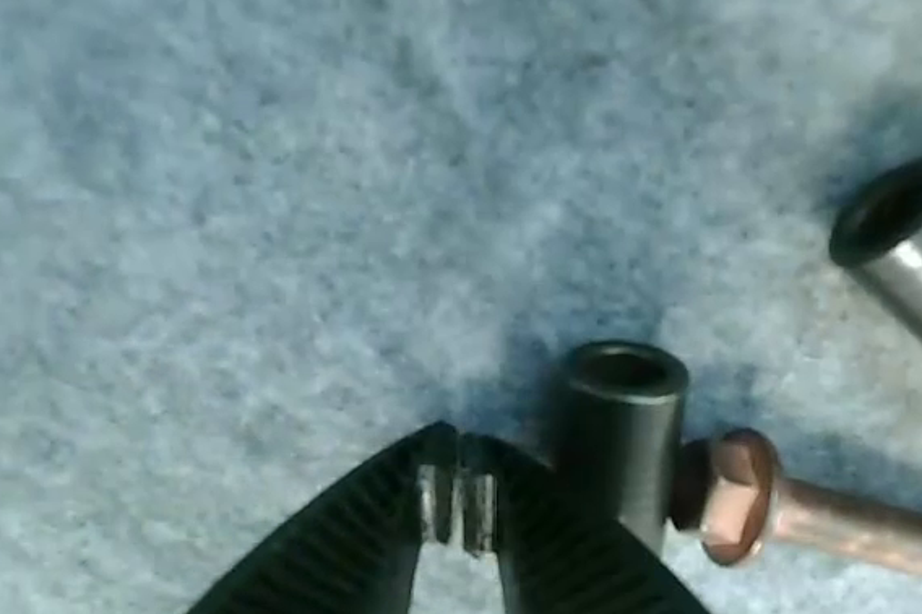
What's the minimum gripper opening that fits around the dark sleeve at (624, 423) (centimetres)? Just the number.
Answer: 1.7
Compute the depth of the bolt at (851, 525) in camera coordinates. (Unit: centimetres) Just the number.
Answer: 11.1
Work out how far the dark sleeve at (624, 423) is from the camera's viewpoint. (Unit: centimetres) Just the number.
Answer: 9.8
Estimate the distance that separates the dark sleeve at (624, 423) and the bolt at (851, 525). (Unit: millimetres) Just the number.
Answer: 42
